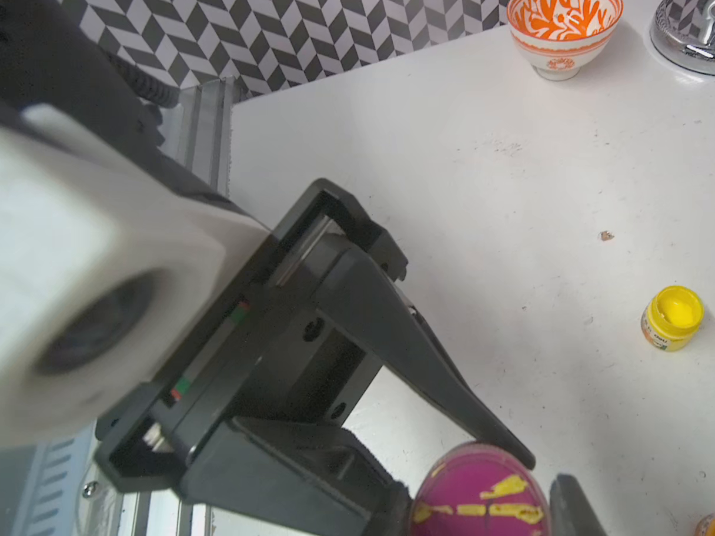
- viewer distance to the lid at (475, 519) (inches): 3.4
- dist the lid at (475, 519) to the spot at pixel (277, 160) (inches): 16.3
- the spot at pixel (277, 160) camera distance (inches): 17.9
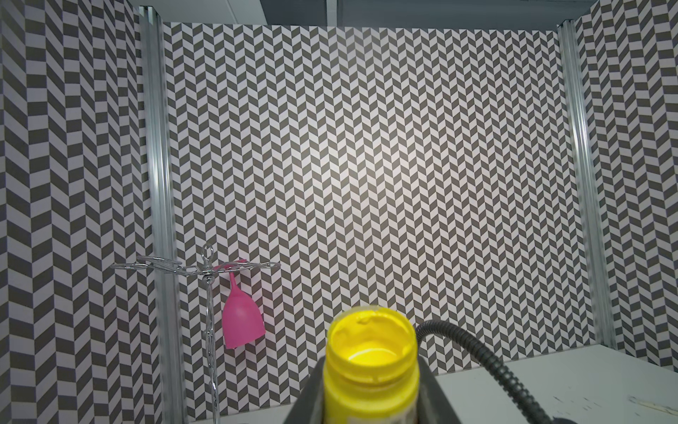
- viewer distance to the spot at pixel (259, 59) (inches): 23.3
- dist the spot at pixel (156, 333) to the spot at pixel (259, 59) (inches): 25.2
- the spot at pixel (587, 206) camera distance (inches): 27.8
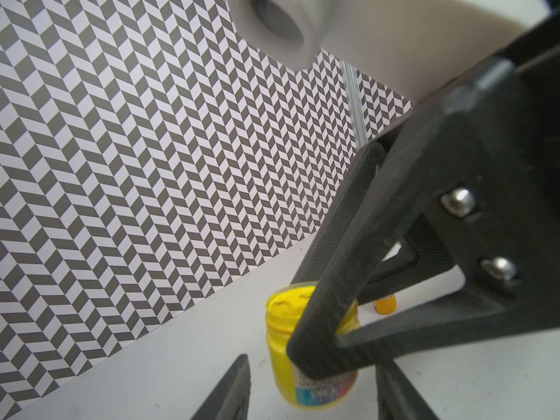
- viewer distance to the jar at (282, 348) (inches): 3.2
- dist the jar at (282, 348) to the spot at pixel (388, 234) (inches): 2.1
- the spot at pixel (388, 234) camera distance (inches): 2.4
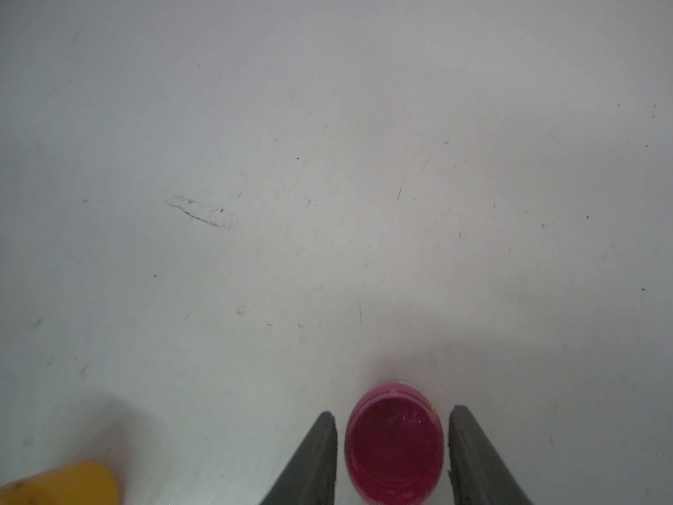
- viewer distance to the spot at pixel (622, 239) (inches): 4.9
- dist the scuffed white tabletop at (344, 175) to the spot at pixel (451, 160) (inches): 2.4
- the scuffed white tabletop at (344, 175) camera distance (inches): 6.2
